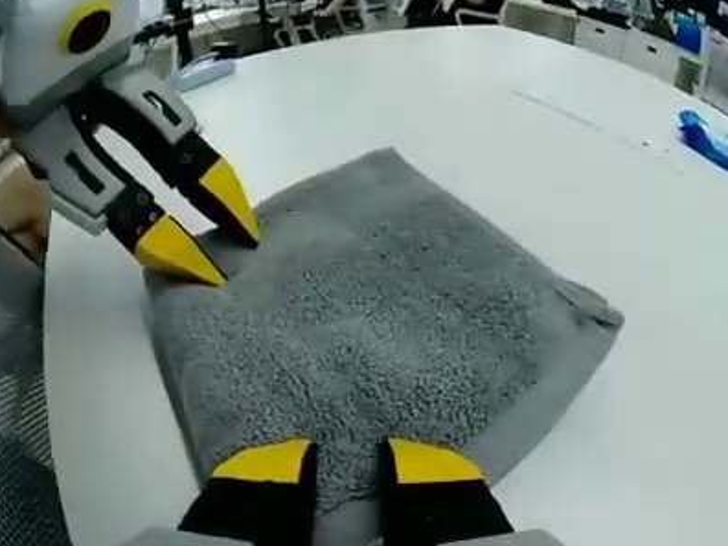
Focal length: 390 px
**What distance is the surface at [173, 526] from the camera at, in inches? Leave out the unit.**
4.6

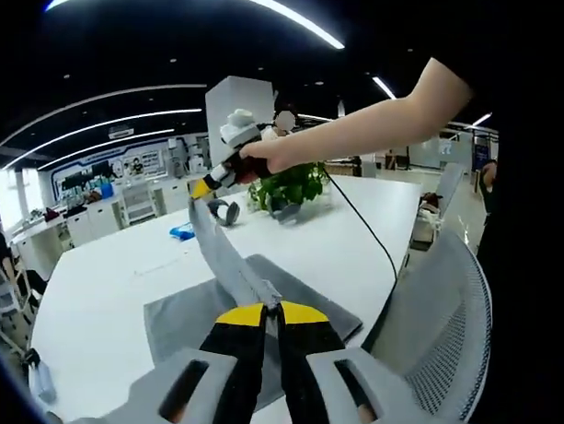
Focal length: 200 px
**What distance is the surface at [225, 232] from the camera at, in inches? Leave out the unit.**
29.9

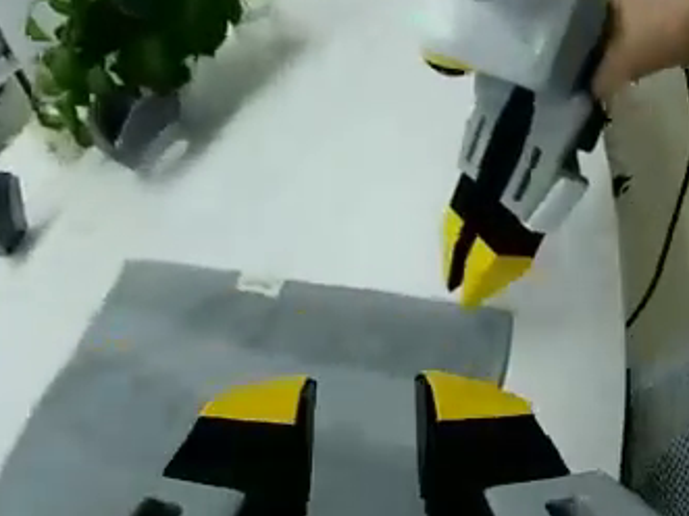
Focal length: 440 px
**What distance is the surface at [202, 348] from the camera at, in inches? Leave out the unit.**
12.1

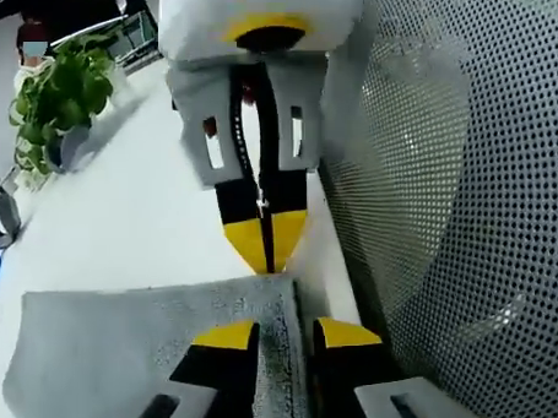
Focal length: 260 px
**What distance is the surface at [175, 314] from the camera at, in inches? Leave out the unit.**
5.8

